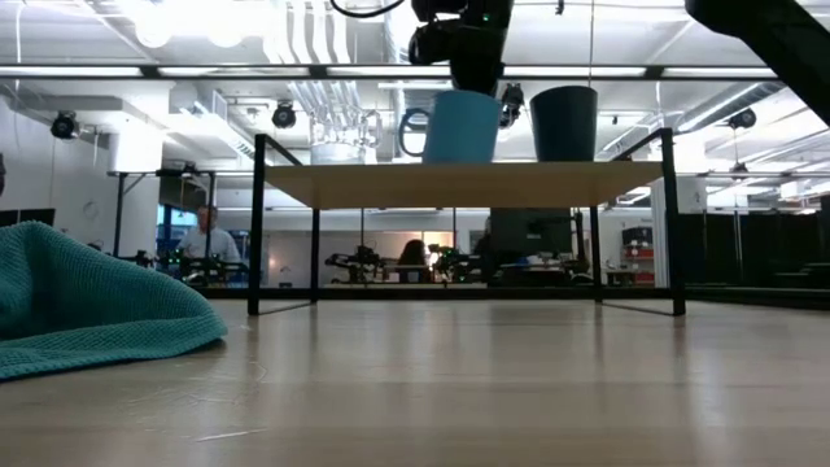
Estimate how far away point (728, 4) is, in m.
0.426
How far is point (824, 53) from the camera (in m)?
0.394
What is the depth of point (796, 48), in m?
0.401
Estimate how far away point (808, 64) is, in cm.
39.7
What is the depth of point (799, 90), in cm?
42.2
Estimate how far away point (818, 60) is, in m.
0.394
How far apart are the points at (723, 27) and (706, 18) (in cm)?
2.1
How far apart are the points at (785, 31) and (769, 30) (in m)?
0.013
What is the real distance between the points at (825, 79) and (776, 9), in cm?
8.3
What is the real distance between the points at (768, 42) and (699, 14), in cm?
8.1
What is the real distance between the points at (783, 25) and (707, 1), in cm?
7.5
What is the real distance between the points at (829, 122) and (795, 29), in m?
0.097
